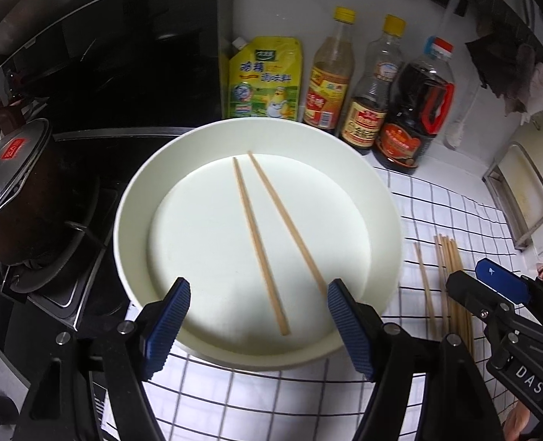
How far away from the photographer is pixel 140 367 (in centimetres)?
5.7

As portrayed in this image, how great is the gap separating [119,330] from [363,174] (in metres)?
0.28

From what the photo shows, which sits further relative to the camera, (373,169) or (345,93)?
(345,93)

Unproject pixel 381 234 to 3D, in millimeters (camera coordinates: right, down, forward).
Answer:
(125, 15, 244)

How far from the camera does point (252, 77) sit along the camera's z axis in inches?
13.73

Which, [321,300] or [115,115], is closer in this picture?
[321,300]

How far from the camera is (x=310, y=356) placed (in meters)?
0.15

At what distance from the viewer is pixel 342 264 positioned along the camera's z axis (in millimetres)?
248

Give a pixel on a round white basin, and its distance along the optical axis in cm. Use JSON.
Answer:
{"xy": [382, 200], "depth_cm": 24.8}

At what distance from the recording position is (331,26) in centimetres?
27.6

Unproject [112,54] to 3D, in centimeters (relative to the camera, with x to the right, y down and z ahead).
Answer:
(-26.5, -28.6, 25.3)

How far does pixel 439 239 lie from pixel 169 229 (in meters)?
0.40

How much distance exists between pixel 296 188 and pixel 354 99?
0.613 ft

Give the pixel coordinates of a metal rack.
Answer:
[523, 190]

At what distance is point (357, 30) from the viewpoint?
264mm

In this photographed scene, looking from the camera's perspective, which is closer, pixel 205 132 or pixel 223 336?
pixel 223 336

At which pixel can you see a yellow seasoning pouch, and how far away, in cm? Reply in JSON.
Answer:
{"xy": [263, 79], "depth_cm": 35.5}

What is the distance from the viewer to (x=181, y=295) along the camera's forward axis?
98 millimetres

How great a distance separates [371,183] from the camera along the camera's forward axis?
261mm

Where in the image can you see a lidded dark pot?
(11, 190)

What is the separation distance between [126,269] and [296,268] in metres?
0.17
